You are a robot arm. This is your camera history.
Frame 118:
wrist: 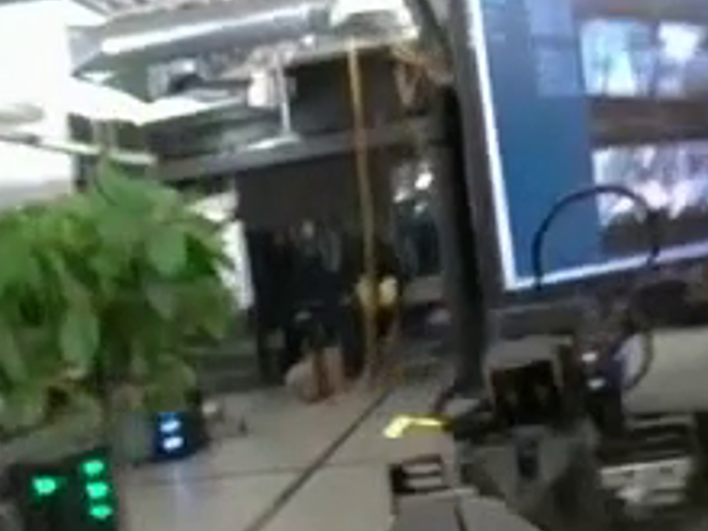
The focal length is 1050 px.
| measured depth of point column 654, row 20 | 4.6 ft |
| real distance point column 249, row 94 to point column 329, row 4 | 2.3 ft |
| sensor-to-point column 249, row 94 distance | 20.5 ft |
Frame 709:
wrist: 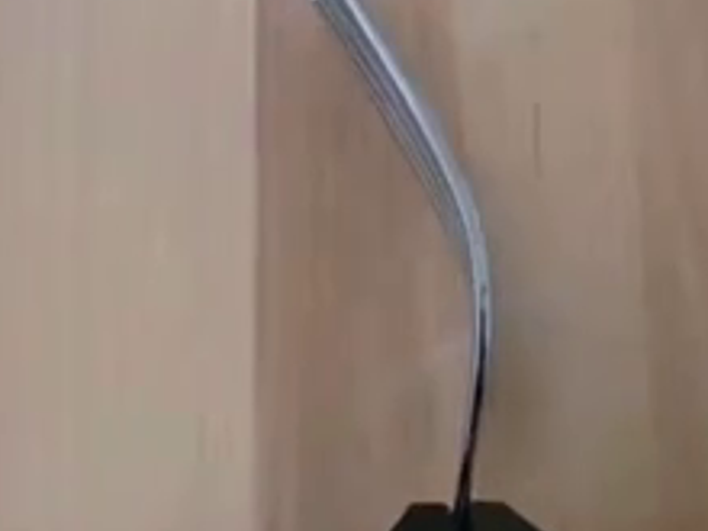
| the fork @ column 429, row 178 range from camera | 0.5 ft |
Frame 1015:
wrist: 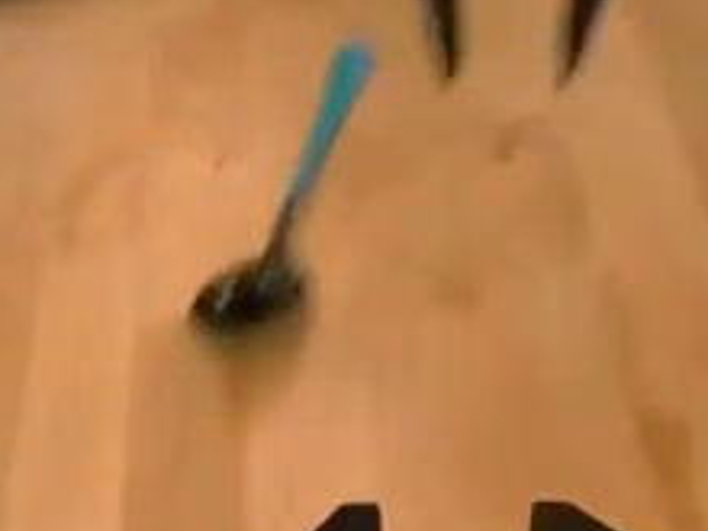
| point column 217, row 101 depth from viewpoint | 1.7 ft |
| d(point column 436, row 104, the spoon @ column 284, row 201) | 0.3 ft |
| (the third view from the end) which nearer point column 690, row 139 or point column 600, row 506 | Point column 600, row 506 |
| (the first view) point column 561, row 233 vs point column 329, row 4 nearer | Point column 561, row 233 |
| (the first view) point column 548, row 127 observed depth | 4.0 ft |
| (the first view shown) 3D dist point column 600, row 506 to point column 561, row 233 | 2.2 ft |
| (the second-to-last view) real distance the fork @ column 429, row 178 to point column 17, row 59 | 0.2 ft |
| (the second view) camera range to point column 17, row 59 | 0.5 ft |
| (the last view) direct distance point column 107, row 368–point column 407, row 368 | 0.4 ft |
